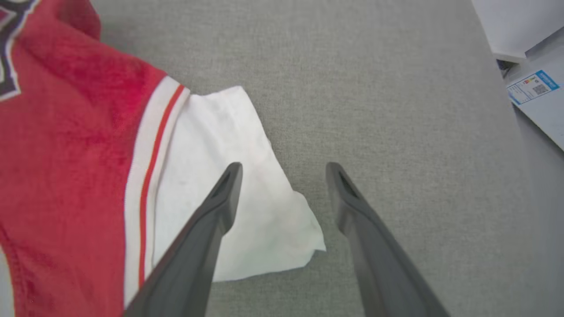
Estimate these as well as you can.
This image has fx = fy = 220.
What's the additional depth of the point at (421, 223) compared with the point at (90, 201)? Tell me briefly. Something like 3 centimetres.
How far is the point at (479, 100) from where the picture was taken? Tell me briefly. That's 20 centimetres.
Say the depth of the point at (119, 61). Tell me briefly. I'd say 13 centimetres.
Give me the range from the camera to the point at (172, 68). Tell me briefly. I'd say 17 centimetres.
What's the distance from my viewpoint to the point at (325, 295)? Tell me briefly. Its depth is about 14 centimetres.
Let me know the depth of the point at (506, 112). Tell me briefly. I'd say 20 centimetres.
